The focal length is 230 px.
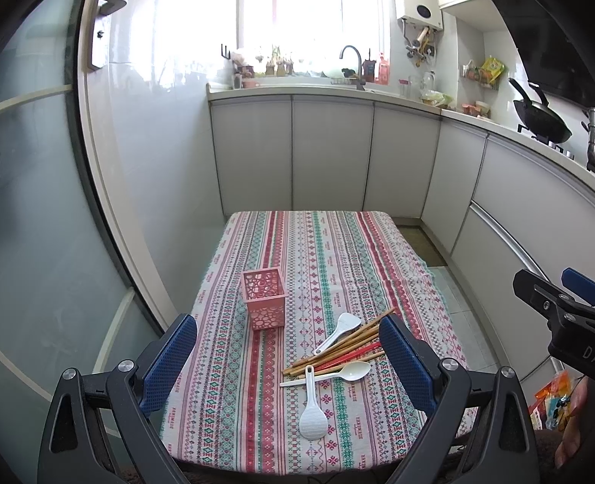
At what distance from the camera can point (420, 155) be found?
1111 millimetres

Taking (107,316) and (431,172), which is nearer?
(107,316)

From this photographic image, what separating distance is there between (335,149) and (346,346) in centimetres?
97.2

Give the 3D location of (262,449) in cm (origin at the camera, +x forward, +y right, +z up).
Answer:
(25.0, -5.0, -31.6)

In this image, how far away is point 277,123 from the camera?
1.033 meters

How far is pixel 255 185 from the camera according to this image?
1.223 meters

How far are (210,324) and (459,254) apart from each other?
1.106 meters

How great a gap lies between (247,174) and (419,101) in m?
1.295

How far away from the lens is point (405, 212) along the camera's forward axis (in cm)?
132.7

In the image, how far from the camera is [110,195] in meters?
0.276

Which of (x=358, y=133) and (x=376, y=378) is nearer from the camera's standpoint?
(x=376, y=378)

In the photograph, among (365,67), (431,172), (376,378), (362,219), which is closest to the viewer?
(376,378)

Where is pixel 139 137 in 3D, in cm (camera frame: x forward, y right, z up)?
(48.6, -42.7, 29.2)

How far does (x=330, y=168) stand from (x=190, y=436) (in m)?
1.202

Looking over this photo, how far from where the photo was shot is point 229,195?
1.251 meters

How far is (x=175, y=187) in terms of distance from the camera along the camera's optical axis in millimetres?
730

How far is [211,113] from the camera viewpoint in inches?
38.67

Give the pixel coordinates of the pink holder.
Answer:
(265, 298)
